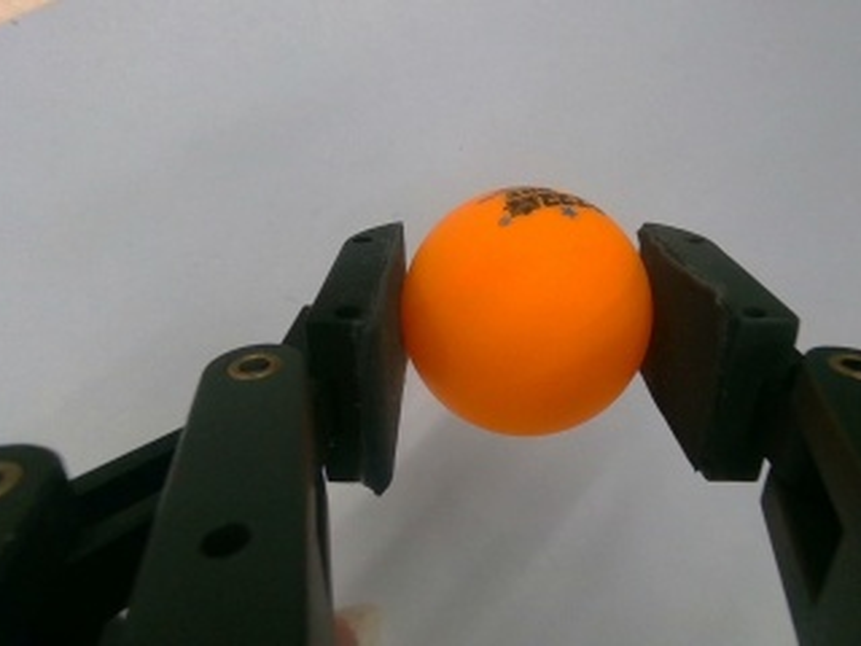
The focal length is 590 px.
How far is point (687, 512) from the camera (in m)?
0.157
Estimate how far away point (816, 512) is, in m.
0.074
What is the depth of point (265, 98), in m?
0.192
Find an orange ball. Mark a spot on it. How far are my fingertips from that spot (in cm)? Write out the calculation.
Where the fingertips would meet: pixel (509, 297), depth: about 10.8 cm
Orange ball: pixel (526, 297), depth: about 8.5 cm
Forward = object depth - fingertip depth = 8.5 - 10.8 = -2.3 cm
Right of the fingertips: about 0.1 cm
Down from the fingertips: about 0.1 cm
Total distance = sqrt(forward^2 + right^2 + down^2) = sqrt((-2.3)^2 + 0.1^2 + 0.1^2) = 2.3 cm
